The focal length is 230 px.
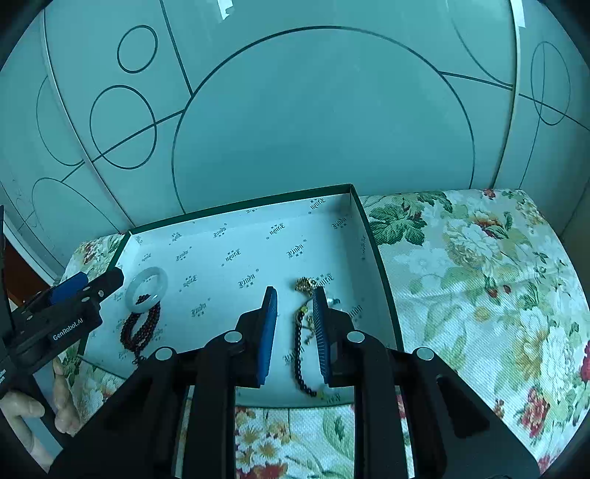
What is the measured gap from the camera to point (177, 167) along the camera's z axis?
30.2cm

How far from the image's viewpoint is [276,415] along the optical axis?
0.133m

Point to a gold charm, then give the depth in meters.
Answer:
[305, 285], 0.202 meters

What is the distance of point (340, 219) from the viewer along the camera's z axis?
25.5 centimetres

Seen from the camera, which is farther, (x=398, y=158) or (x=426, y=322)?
(x=398, y=158)

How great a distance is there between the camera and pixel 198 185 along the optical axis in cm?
32.7

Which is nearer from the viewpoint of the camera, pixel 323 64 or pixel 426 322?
pixel 426 322

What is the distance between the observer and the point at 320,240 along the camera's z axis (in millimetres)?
242

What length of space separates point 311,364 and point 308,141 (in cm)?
25.0

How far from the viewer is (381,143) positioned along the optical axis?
10.48 inches

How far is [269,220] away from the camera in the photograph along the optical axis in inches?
10.80

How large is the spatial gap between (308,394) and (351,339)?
0.103 metres

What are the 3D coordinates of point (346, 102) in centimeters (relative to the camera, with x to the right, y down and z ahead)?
(6.0, -16.0, 23.1)

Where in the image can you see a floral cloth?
[479, 276]

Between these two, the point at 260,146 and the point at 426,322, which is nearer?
the point at 426,322

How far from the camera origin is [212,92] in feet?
0.730

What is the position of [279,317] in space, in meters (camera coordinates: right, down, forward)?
(-0.014, 0.070, 0.191)

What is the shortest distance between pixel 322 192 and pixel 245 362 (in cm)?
21.1

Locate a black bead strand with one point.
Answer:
(298, 354)

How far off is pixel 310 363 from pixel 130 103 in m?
0.383
